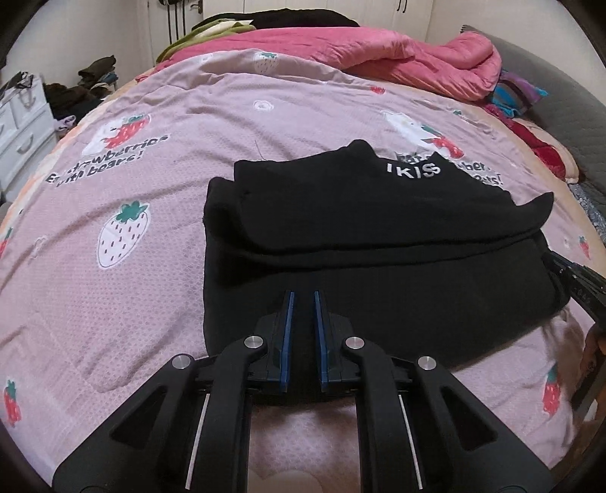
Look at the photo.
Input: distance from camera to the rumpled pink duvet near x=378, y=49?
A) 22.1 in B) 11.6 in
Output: A)
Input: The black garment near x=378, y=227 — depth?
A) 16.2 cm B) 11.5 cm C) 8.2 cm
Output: A)
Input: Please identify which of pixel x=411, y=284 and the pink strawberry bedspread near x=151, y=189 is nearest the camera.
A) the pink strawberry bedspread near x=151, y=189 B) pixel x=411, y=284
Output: B)
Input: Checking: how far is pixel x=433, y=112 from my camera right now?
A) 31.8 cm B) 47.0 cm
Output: B)
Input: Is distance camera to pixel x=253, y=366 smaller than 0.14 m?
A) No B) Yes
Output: B)
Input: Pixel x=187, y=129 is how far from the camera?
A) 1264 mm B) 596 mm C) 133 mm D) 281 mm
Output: D)
